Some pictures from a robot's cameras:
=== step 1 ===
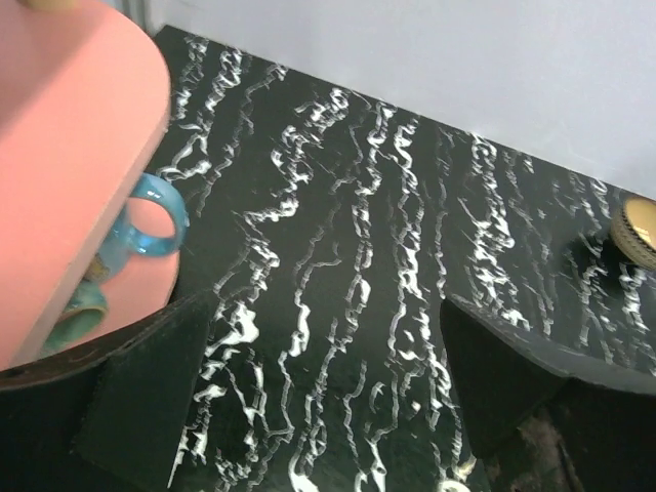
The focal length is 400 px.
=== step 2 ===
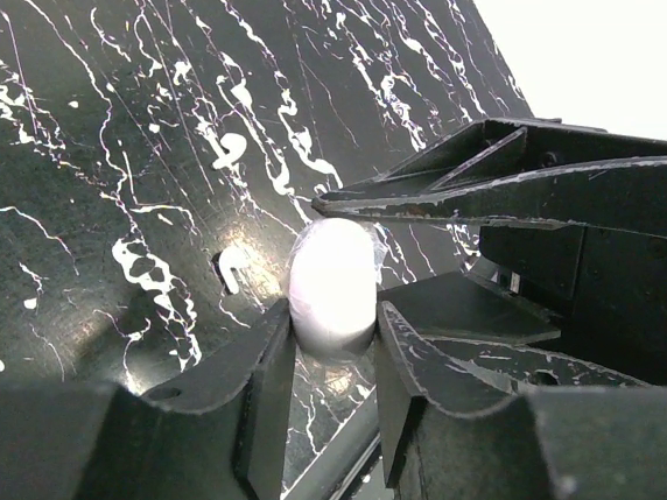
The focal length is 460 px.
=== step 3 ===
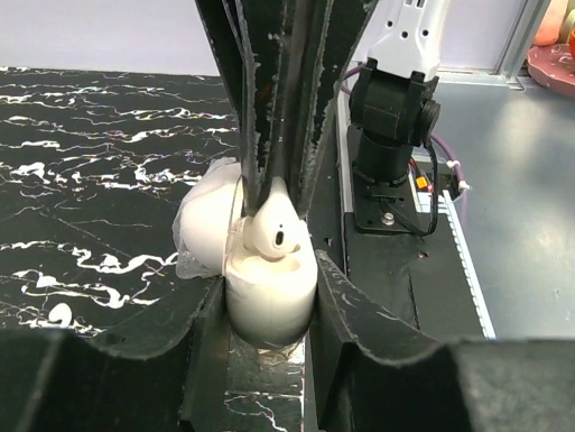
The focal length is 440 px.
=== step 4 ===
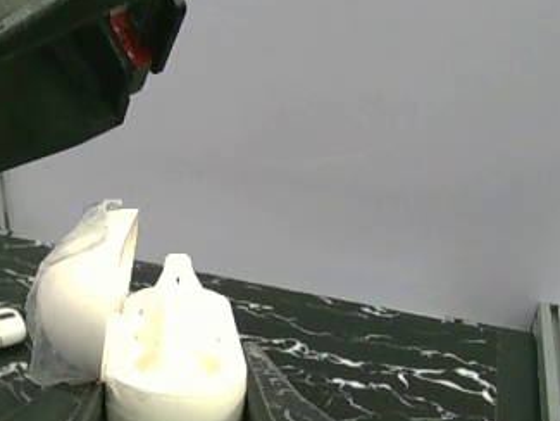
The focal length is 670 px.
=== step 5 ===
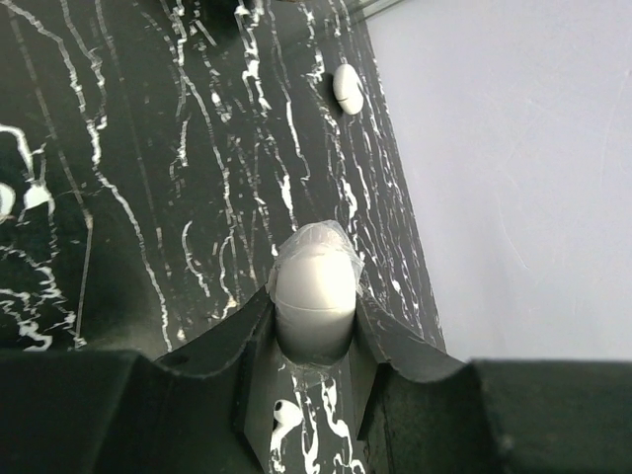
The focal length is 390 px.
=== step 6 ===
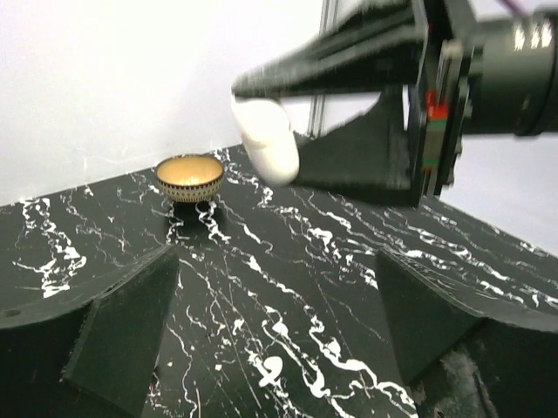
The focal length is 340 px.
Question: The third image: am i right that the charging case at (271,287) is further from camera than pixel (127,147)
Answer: Nope.

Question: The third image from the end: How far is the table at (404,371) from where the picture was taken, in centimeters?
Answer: About 65.0 cm.

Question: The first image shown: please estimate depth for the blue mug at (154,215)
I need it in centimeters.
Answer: About 35.9 cm.

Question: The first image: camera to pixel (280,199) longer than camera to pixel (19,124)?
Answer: Yep.

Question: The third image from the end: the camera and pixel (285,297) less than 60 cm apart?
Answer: Nope.

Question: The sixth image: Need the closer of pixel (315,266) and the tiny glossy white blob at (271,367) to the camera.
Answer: The tiny glossy white blob at (271,367).

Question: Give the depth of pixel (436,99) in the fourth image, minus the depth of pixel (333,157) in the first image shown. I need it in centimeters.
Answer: 23.7 cm.

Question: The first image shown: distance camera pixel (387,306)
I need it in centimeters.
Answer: About 41.4 cm.

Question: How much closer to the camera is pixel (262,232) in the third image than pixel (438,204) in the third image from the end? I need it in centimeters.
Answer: 67.9 cm.

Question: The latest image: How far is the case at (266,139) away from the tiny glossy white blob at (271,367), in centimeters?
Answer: About 27.2 cm.

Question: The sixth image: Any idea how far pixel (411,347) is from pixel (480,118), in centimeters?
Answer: About 11.4 cm.

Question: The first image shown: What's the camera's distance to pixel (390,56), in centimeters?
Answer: About 56.1 cm.

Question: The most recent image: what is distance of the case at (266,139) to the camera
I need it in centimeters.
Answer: About 14.9 cm.

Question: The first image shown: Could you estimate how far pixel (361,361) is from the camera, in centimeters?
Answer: About 37.3 cm.

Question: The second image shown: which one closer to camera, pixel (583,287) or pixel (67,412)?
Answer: Pixel (67,412).

